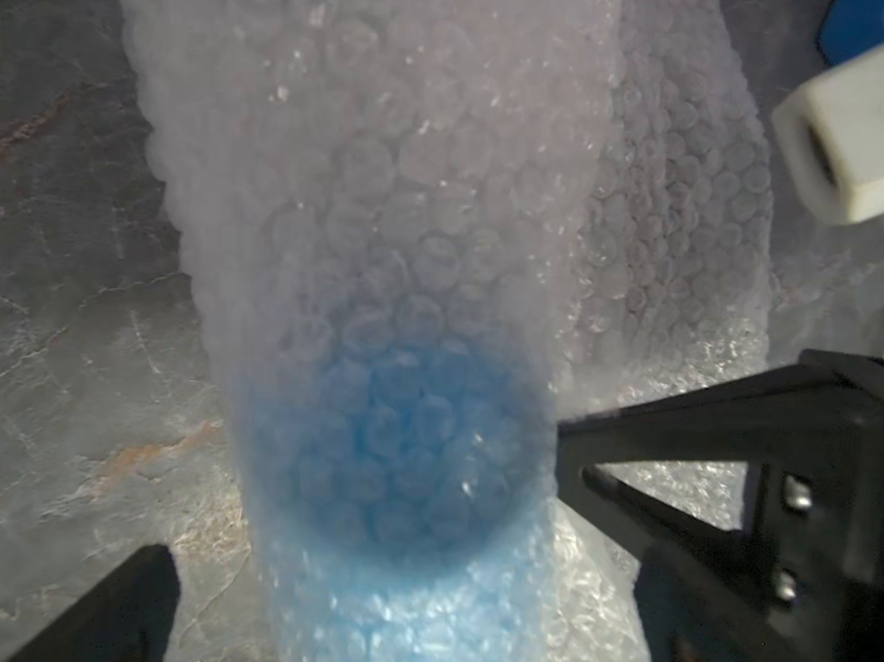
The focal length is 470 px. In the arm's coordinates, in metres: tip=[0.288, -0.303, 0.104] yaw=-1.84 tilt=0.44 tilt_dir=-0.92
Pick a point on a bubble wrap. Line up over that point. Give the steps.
Bubble wrap: pixel (410, 175)
Where the gripper would land: (331, 420)
Gap right in the picture ≈ 0.005 m
Gap up in the picture ≈ 0.074 m
Picture right, in the arm's axes = (cos(yaw), sin(yaw)) = (cos(-1.84), sin(-1.84)) = (-0.266, -0.964)
Picture up, in the arm's axes = (-sin(yaw), cos(yaw)) = (0.964, -0.266)
Move = gap right * picture right + gap up * picture up = 0.005 * (-0.266, -0.964) + 0.074 * (0.964, -0.266) = (0.070, -0.025) m
Target = tip + move = (0.288, -0.303) + (0.070, -0.025) = (0.358, -0.328) m
Length of the move = sqrt(0.070^2 + (-0.025)^2) = 0.074 m
Already lined up (within 0.02 m)? 0.074 >= 0.02, so no
